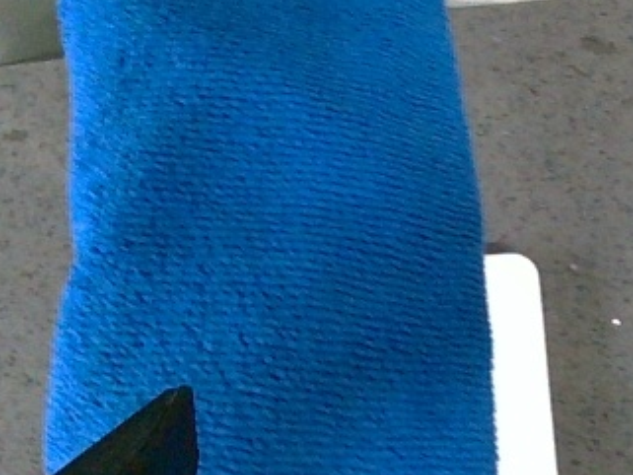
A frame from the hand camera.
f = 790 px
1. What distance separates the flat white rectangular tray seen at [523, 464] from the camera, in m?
0.282 metres
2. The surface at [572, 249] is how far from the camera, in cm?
31.0 centimetres
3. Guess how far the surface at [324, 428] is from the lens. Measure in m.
0.156 metres
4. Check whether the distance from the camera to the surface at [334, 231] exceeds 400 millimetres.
nope
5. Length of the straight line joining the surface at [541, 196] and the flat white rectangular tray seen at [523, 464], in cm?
11.1 centimetres
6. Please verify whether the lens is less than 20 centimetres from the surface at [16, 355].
nope
